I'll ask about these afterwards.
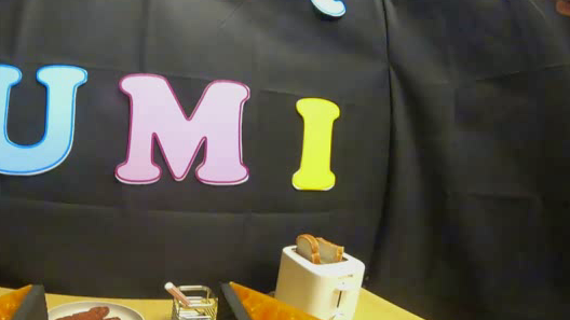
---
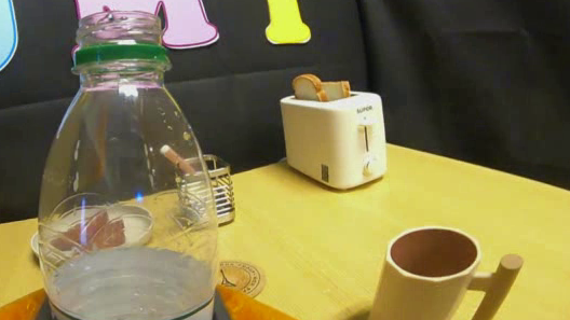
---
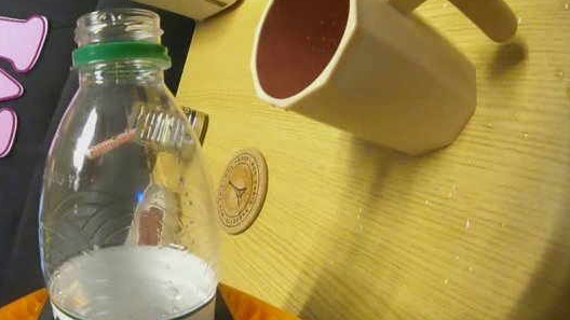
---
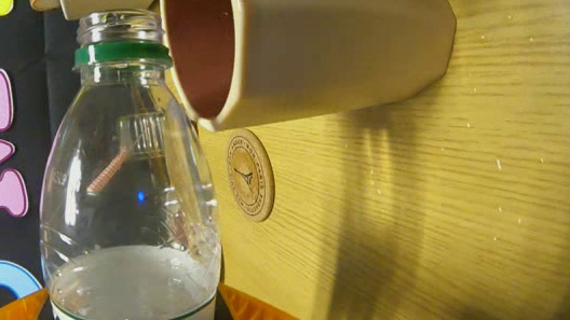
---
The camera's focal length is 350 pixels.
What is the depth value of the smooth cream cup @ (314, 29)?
Looks like 94 mm.

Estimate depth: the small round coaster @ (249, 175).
Its depth is about 346 mm.

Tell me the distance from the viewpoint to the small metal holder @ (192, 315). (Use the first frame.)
581 mm from the camera.

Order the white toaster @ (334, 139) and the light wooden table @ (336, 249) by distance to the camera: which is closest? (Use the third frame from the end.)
The light wooden table is closer to the camera.

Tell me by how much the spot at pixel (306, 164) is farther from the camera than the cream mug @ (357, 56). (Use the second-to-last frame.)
Approximately 178 mm.

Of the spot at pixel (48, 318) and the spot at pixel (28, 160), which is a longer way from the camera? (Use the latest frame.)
The spot at pixel (28, 160) is the more distant one.

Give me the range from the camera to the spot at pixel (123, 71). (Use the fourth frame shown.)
Roughly 94 mm from the viewpoint.

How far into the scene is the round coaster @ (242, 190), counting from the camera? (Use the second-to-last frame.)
The round coaster @ (242, 190) sits about 373 mm away.

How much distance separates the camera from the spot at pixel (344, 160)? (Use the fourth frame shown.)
Its depth is about 230 mm.

